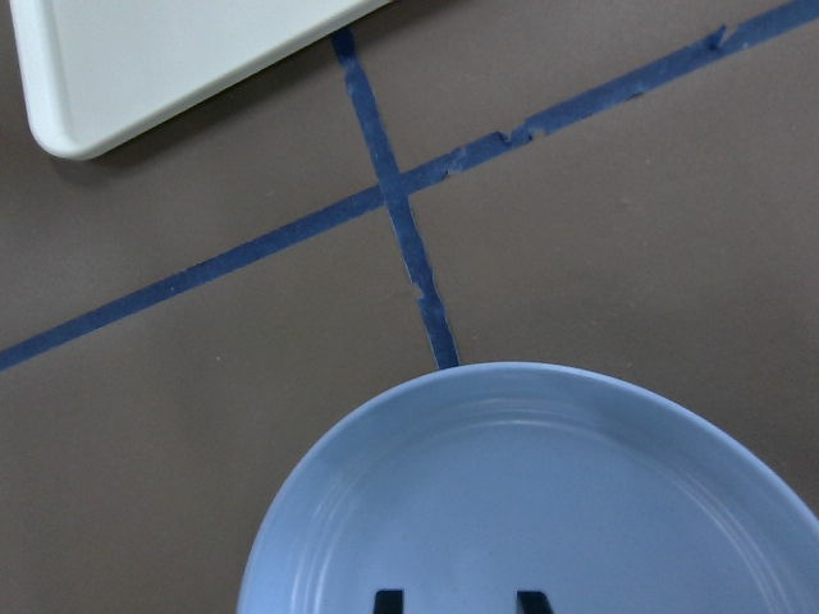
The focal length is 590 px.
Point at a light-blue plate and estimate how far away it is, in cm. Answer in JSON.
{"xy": [484, 482], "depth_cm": 21.1}
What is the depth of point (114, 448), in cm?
27.2
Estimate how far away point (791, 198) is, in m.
0.196
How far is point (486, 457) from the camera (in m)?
0.211
